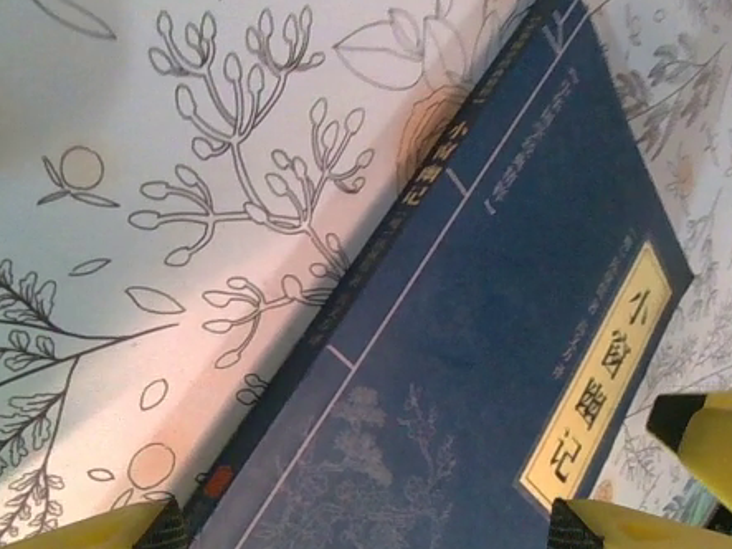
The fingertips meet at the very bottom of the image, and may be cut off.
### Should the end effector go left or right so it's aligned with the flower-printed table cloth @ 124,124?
Left

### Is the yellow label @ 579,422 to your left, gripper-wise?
Nope

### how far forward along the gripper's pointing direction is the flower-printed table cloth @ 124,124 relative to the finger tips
3.8 cm

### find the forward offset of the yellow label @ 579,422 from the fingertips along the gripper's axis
9.7 cm

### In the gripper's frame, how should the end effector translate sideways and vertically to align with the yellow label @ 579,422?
Right 6.9 cm, down 5.4 cm

